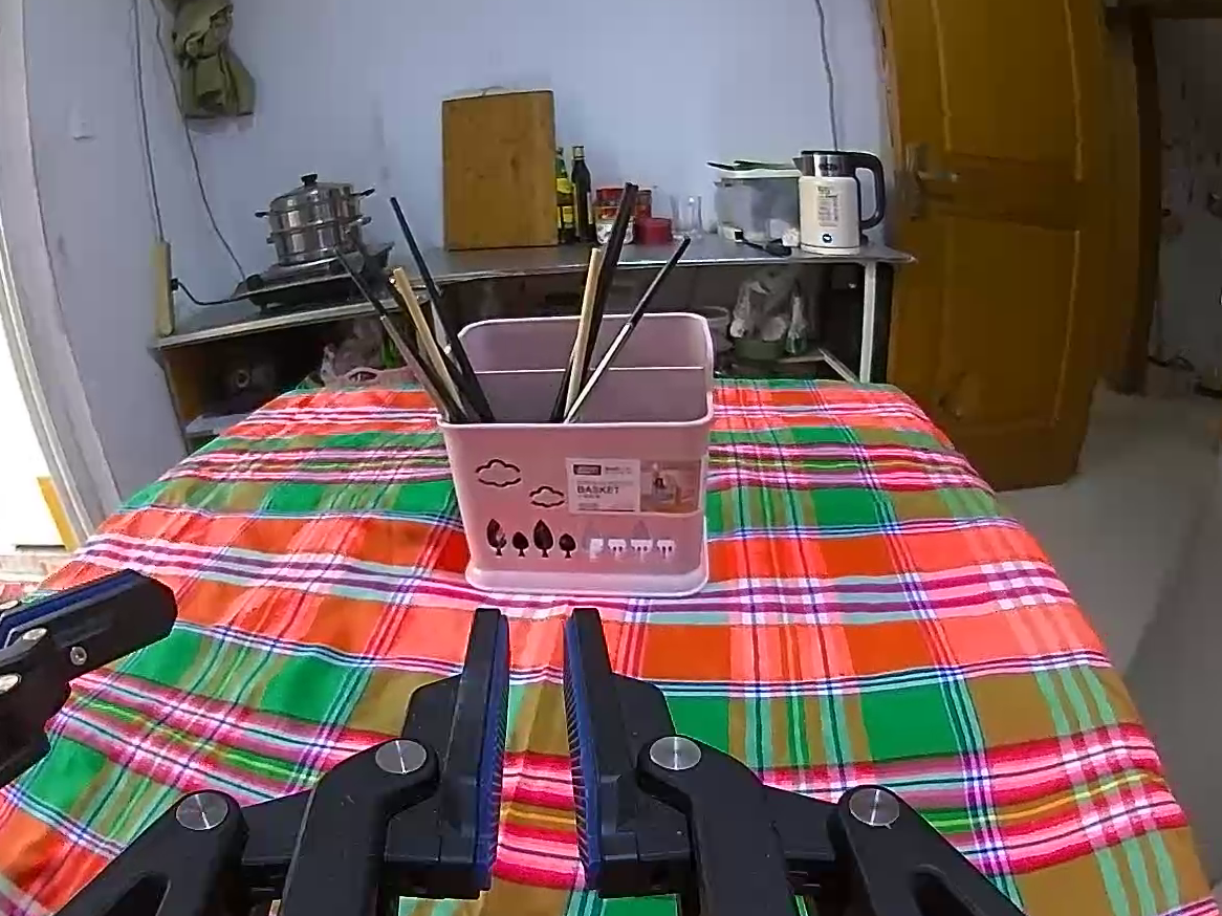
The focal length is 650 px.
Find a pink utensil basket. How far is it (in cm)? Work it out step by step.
Pixel: (601, 495)
Edges: (448, 454), (706, 454)
Span in pixels = 706 - 448 = 258 px
Physical span ≈ 13.9 cm
Distance from the camera = focal length × physical span / span in pixels = 650 × 13.9 / 258 = 35.0 cm
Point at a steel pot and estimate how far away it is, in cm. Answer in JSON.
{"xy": [315, 220], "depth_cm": 144.8}
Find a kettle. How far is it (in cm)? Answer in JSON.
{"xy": [828, 192], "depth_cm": 121.8}
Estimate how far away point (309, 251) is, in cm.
147.3
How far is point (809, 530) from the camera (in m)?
0.395
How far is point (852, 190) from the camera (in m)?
1.207
